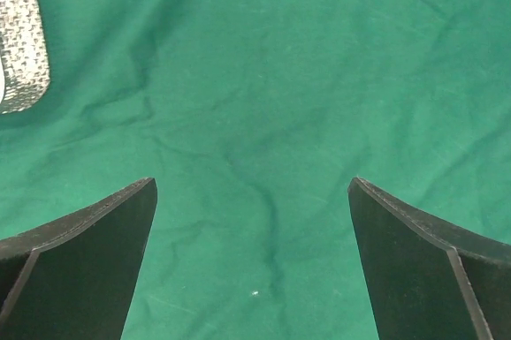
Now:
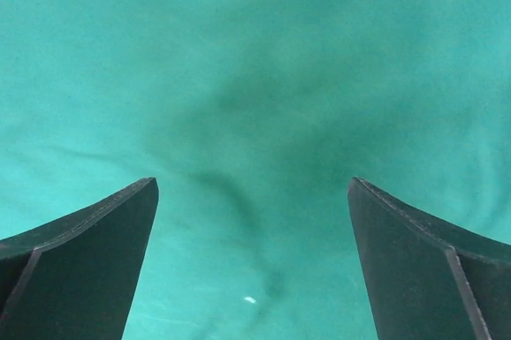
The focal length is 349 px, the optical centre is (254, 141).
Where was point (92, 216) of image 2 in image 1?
on the gripper
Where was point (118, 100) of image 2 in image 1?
[216, 141]
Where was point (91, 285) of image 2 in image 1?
on the gripper
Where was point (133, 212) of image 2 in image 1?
on the gripper
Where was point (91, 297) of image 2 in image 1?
on the gripper
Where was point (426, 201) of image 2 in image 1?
hidden
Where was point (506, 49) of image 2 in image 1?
[448, 171]
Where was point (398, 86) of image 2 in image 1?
[389, 177]
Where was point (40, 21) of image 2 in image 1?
[187, 80]
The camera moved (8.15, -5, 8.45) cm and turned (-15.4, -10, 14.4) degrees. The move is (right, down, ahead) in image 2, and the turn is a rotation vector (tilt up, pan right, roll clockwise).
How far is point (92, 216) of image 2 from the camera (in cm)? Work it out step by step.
In image 1: it moves with the camera, so can't triangulate
Depth ≈ 9.8 cm
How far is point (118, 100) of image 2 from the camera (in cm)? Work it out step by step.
In image 1: (216, 141)
Lens distortion: small
Without the rotation = (216, 141) rotated by (15.4, 10, -14.4) degrees = (266, 48)
Parallax in x = 266 − 118 = 148 px
Pixels from centre = 266 − 254 = 12 px
Depth = (focal length × move right − pixels from centre × move ahead) / parallax = (349 × 8.15 − 12 × 8.45) / 148 = (2844.35 − 101.4) / 148 = 2742.95 / 148 = 18.5 cm
